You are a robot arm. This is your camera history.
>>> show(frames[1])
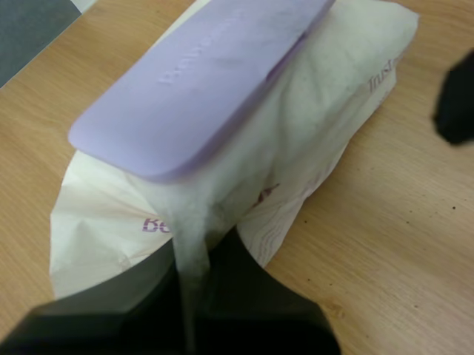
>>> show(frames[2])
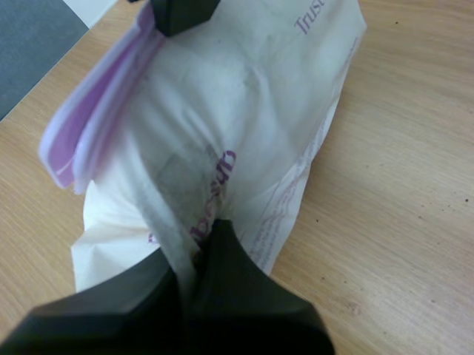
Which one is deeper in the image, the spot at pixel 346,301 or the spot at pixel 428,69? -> The spot at pixel 428,69
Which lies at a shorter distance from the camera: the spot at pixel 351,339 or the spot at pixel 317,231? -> The spot at pixel 351,339
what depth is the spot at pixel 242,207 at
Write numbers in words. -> Thirteen centimetres
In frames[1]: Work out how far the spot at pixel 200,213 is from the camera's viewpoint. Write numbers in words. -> Ten centimetres
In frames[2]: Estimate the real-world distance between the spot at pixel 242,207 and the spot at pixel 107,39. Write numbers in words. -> Twenty-three centimetres
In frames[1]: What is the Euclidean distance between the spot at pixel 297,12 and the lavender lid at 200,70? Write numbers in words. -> Five centimetres
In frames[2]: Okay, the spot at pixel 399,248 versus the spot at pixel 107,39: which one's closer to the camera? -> The spot at pixel 399,248
